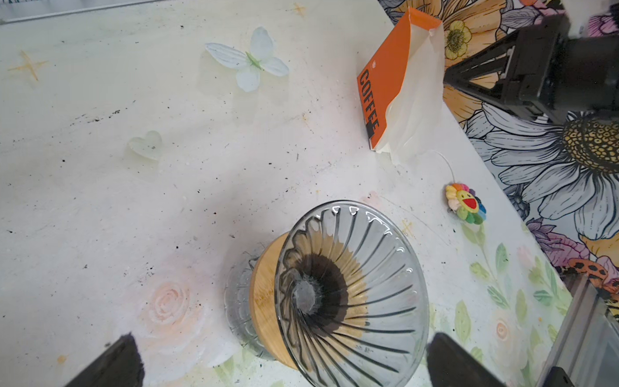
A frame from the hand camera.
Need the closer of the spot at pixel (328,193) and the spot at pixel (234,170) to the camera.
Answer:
In the depth comparison of the spot at pixel (328,193) and the spot at pixel (234,170), the closer one is the spot at pixel (234,170).
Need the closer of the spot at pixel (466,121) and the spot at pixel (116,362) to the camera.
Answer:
In the depth comparison of the spot at pixel (466,121) and the spot at pixel (116,362), the closer one is the spot at pixel (116,362).
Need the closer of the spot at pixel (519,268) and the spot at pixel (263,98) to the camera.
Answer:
In the depth comparison of the spot at pixel (519,268) and the spot at pixel (263,98), the closer one is the spot at pixel (263,98).
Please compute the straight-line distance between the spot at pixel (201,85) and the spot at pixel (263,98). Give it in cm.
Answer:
Measured in 3D, the distance from the spot at pixel (201,85) to the spot at pixel (263,98) is 8.3 cm.
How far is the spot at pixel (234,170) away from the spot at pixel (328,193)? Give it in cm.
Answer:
The straight-line distance between the spot at pixel (234,170) and the spot at pixel (328,193) is 13.0 cm.
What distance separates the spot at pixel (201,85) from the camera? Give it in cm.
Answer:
The estimated depth of the spot at pixel (201,85) from the camera is 36.2 cm.
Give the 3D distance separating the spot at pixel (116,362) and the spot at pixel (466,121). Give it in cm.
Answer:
From the spot at pixel (116,362) to the spot at pixel (466,121) it is 71.3 cm.
